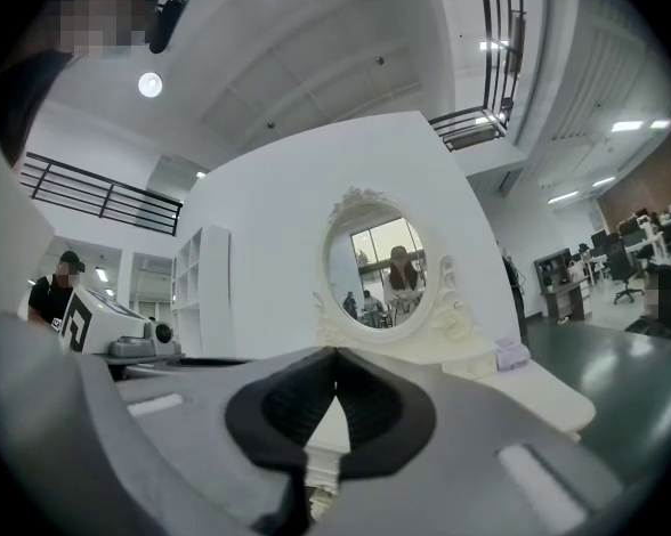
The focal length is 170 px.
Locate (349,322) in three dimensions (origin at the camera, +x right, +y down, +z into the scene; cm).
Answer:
(6.4, 24.4, 75.0)

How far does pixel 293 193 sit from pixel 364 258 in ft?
2.249

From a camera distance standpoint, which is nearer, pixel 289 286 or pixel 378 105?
pixel 289 286

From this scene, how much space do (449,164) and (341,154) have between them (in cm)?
62.3

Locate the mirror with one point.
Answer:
(385, 270)

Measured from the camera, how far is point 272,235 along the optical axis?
3.680ft

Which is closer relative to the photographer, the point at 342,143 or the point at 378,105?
the point at 342,143

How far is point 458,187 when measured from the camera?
619 millimetres

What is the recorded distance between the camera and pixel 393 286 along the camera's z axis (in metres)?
0.721

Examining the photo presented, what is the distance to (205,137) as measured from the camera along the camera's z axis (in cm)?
345.5

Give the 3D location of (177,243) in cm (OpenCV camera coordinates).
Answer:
(-259.0, -38.7, 222.3)

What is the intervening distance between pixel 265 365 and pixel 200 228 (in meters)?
1.644

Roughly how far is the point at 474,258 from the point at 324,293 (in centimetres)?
66.5

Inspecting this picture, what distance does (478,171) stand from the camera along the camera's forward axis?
1.785 m

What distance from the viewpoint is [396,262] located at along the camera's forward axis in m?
0.727

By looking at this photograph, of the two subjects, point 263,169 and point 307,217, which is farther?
point 263,169

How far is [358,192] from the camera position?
2.552 feet

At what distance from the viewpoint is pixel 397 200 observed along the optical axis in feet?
2.309
